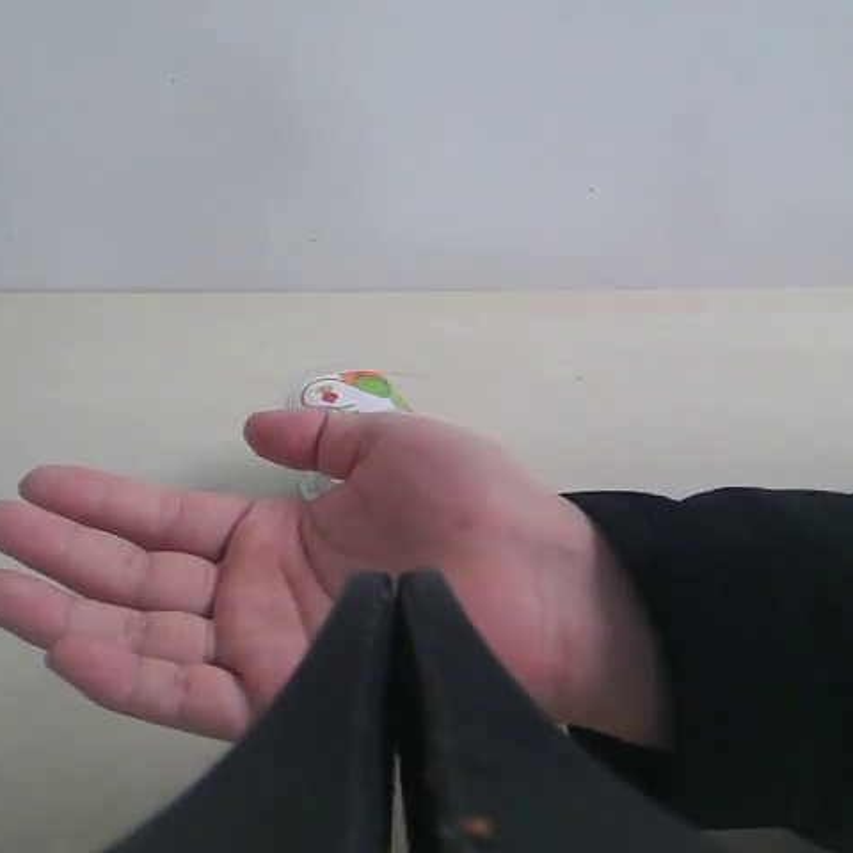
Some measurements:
Best lateral move for the gripper to line up with the palm near x=262, y=587: left.
The horizontal direction the dark sleeve near x=779, y=640 must move in the image to reach the palm near x=262, y=587 is left.
